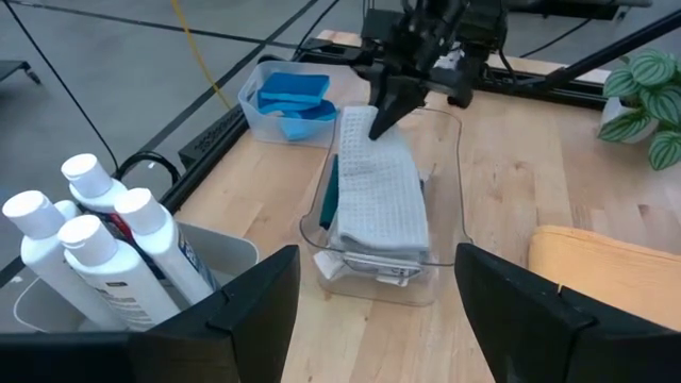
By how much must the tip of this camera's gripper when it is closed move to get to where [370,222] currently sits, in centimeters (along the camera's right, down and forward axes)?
(1.9, 1.0, 24.9)

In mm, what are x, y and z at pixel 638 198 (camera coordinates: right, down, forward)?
(437, 5, 504)

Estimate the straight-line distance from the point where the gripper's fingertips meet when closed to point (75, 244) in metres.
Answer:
0.231

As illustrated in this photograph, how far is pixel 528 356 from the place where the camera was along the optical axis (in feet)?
0.232

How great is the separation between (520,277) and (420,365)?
31.3 centimetres

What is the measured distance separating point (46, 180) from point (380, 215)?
203.8cm

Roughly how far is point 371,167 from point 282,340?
1.102 ft

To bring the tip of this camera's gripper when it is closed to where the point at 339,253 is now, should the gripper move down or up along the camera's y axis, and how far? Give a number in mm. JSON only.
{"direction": "down", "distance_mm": 45}

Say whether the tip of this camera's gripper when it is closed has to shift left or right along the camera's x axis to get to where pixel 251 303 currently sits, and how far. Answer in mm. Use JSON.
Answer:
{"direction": "left", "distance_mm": 28}

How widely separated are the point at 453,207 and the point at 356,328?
8.85 inches

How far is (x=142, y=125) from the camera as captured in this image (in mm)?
2035

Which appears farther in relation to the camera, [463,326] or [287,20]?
[287,20]

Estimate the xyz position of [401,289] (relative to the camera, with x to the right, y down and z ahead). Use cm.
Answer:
(6.9, 11.2, 40.6)

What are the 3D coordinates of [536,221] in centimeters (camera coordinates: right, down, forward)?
(26.9, 3.7, 47.6)

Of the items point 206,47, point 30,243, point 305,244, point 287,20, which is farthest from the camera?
point 287,20

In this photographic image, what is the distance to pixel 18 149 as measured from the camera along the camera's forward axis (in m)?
1.882

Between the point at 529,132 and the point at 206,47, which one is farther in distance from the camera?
the point at 206,47

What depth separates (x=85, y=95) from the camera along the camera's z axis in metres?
2.272

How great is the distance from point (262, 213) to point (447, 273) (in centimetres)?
26.0

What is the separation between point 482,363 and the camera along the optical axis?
34.9cm

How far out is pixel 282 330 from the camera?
85 millimetres

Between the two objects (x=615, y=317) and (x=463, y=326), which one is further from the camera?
(x=463, y=326)

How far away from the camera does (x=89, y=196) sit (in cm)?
29.3

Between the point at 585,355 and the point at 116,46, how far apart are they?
3.536 metres

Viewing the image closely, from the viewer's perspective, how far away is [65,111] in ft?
7.009

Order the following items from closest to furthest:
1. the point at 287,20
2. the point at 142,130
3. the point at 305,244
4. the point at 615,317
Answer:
1. the point at 615,317
2. the point at 305,244
3. the point at 142,130
4. the point at 287,20

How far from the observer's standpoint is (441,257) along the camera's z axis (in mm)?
436
